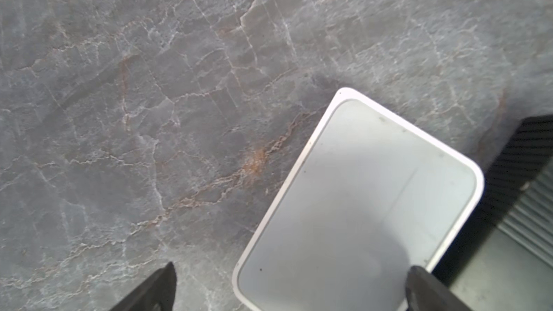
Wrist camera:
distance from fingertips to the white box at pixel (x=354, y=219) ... 1.6 inches
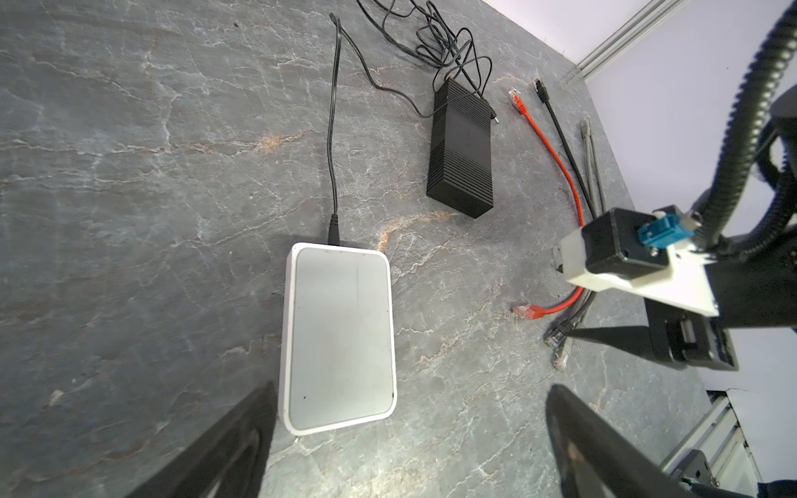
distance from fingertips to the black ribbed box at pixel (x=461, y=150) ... 9.9 inches
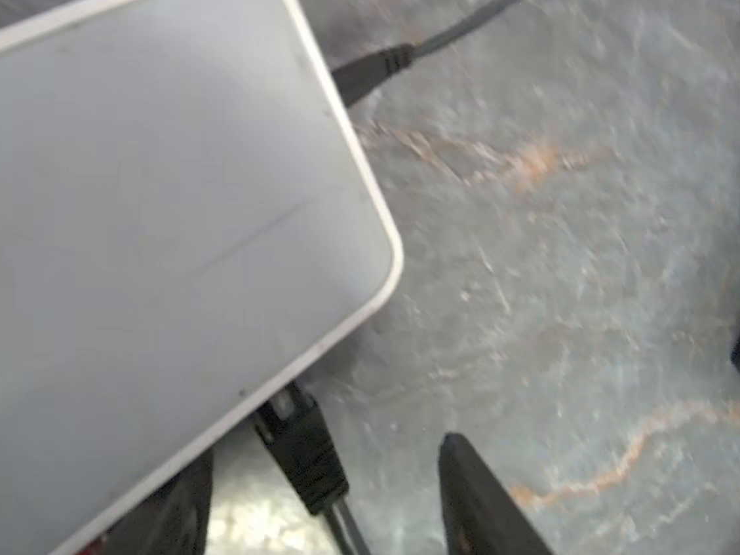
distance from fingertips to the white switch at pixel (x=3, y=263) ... 2.7 inches
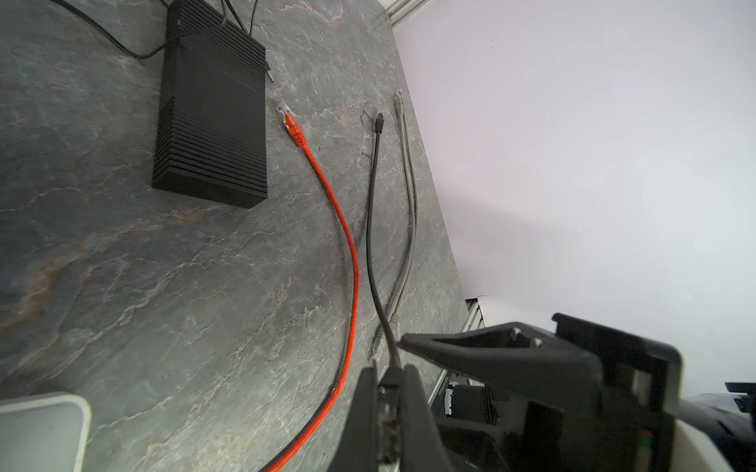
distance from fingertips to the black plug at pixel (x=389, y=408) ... 0.8 inches
